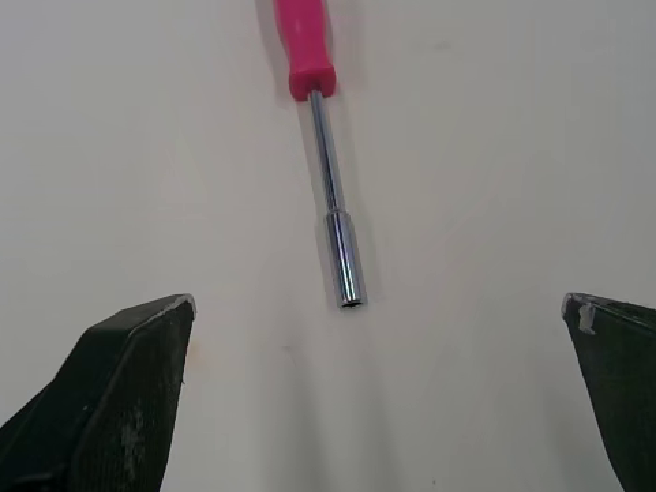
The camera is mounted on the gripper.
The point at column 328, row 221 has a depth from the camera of 19.3 cm.
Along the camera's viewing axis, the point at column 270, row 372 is 17.7 cm out.
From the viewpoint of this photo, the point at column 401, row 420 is 16.9 cm away.
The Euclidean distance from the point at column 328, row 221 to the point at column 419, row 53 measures 8.6 cm.
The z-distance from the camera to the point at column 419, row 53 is 22.3 cm.
